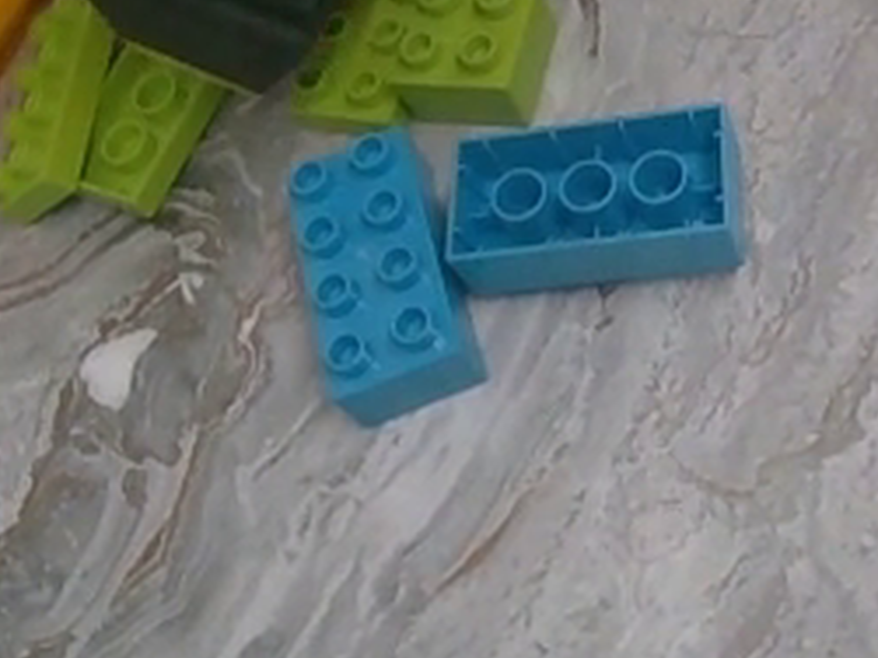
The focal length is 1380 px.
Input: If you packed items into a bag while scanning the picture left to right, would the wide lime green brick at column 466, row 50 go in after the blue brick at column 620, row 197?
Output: no
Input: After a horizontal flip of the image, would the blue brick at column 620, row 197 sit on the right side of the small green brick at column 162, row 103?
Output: no
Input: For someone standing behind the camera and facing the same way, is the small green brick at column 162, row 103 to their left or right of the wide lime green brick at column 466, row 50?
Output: left
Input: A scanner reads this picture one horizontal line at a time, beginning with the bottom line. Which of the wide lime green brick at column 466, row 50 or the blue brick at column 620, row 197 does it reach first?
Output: the blue brick
